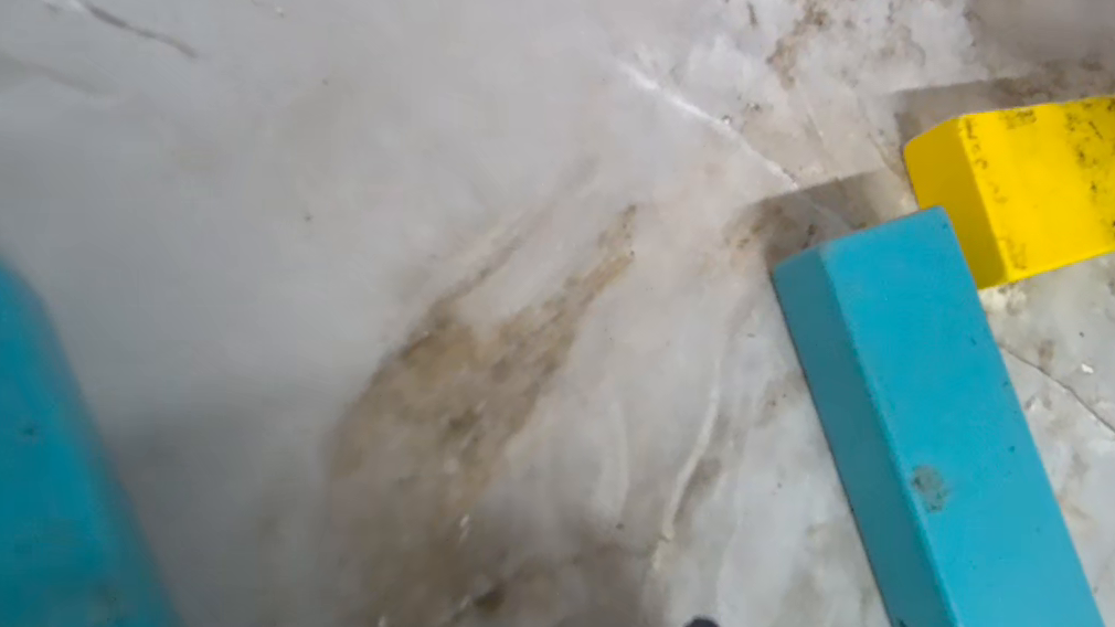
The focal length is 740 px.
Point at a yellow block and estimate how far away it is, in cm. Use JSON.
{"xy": [1065, 181], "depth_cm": 13.8}
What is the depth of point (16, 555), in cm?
6.7
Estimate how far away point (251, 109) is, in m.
0.096
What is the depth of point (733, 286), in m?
0.120
